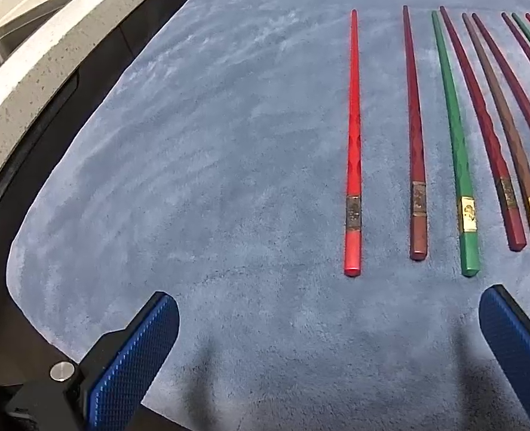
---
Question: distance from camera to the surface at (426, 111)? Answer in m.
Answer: About 0.201 m.

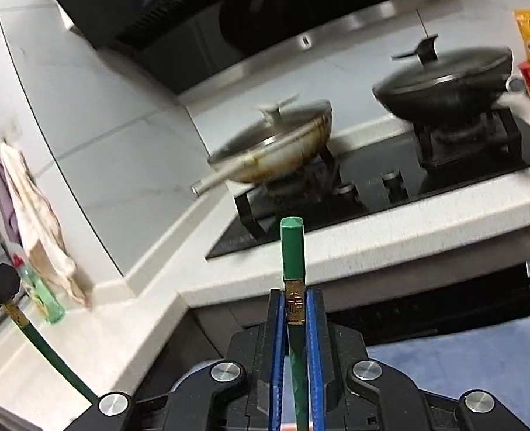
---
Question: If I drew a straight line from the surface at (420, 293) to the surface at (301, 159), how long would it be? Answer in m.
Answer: About 0.373 m.

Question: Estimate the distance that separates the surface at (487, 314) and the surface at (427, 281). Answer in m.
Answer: About 0.145 m.

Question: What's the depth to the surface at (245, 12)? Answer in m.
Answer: About 0.839 m.

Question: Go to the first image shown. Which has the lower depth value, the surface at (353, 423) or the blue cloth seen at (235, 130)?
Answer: The surface at (353, 423).

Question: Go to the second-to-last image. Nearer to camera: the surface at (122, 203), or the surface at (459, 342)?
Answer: The surface at (459, 342).

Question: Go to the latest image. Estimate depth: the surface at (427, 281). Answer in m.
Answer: About 0.553 m.

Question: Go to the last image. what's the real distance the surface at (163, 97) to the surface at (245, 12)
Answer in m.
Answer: About 0.391 m.

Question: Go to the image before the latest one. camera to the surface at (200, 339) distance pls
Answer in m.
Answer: About 0.162 m.

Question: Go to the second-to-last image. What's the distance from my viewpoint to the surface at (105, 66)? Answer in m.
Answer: About 0.382 m.

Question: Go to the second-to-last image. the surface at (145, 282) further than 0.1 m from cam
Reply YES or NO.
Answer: YES.

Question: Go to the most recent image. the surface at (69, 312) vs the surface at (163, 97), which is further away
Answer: The surface at (163, 97).

